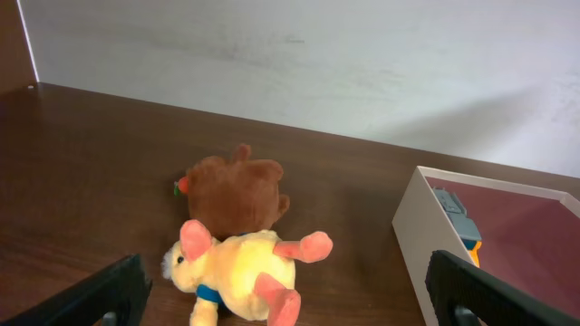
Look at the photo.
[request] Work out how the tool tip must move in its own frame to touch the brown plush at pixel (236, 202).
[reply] left: 52 mm / down: 89 mm / forward: 172 mm
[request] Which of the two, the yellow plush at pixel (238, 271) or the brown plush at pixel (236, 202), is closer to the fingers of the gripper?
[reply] yellow plush
